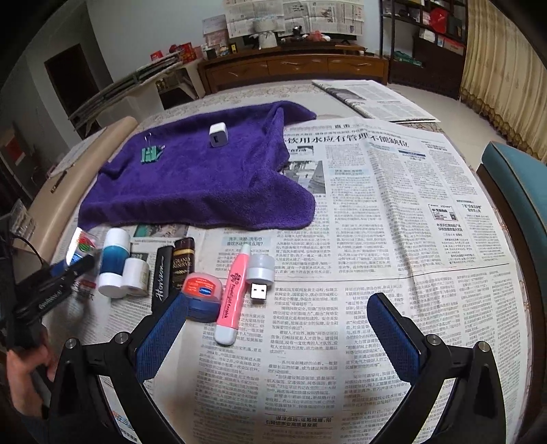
depth of pixel x=361, y=246: 17.9 cm
camera range to the USB stick near x=259, y=276: 15.5 cm
the pink tube near x=232, y=293 camera depth: 15.9 cm
Euclidean distance the red-lidded blue tin near x=201, y=293 to the blue-and-white stick near x=114, y=261: 11.6 cm
depth reading for the red-lidded blue tin near x=201, y=293: 15.1 cm
distance camera to the blue-and-white stick near x=114, y=261: 17.2 cm
